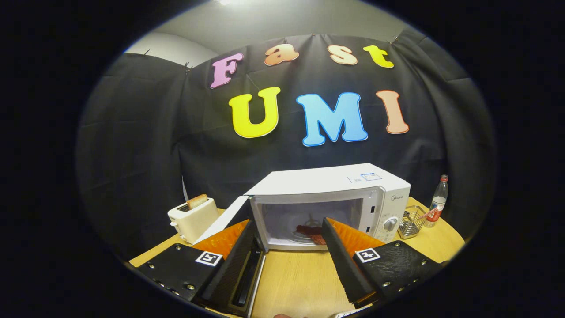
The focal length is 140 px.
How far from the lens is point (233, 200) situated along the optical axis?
0.794 meters

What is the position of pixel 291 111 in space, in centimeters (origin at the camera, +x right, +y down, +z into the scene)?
(2.7, -31.6, 70.3)

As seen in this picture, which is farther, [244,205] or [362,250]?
[244,205]

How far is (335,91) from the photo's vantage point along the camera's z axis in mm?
639

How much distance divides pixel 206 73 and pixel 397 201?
133.4cm

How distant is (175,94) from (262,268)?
4.104 feet

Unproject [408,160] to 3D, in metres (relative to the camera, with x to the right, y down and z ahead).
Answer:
(0.661, -0.024, 0.583)

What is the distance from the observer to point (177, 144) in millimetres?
771

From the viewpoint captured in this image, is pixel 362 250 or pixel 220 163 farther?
pixel 220 163

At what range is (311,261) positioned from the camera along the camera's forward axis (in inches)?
12.14

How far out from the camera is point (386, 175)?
0.315 meters

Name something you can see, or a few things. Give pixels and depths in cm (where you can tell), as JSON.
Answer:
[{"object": "wooden table", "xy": [295, 282]}, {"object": "food", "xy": [309, 232], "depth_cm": 39.4}, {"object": "upright clear bottle", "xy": [438, 203]}, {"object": "cream toaster", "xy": [193, 220], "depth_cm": 38.7}, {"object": "small wire basket", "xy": [411, 223]}]

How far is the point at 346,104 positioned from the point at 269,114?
41.3cm

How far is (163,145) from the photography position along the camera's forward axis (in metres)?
0.660

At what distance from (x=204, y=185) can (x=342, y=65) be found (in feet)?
3.937

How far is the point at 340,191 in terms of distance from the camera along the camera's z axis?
0.919 feet

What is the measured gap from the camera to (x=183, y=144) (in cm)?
78.5

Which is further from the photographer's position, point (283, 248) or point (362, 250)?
point (283, 248)
